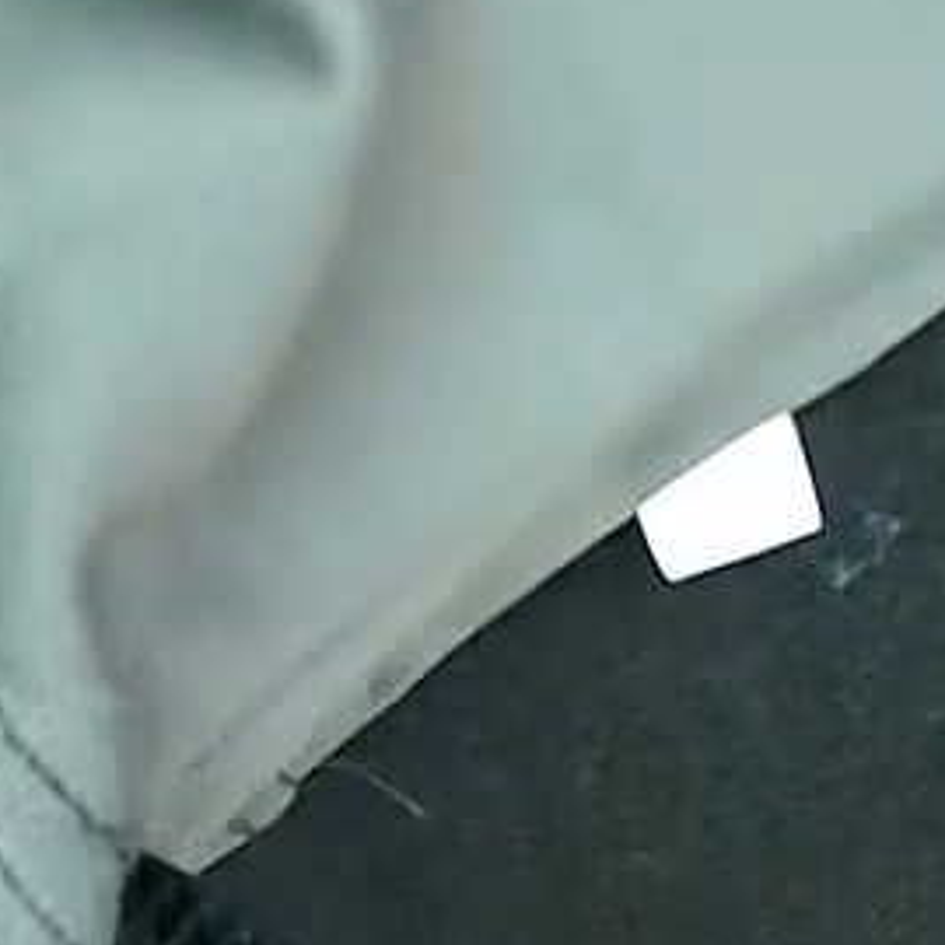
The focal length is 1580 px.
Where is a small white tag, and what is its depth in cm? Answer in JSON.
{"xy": [733, 498], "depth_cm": 15.1}
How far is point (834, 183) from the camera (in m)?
0.140
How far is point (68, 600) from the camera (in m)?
0.140
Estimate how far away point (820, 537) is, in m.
0.155
